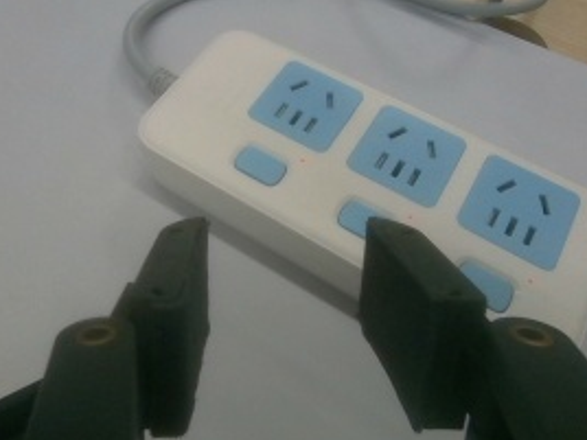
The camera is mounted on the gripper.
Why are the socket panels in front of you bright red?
The socket panels aren't red; they are light blue.
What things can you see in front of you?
A power strip, its grey cable, a pale tabletop and dark gripper fingers.
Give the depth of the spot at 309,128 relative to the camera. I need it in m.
~0.180 m.
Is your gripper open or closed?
My gripper is open, with a gap between its two fingers.
